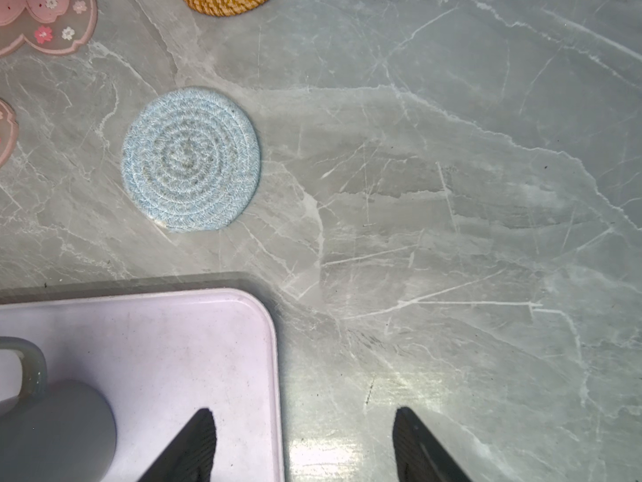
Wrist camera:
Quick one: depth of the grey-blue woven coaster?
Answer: Estimated at 225 mm.
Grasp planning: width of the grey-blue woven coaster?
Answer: About 106 mm across.
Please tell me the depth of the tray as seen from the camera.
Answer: About 215 mm.
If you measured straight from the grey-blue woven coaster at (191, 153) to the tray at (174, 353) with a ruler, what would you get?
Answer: I get 139 mm.
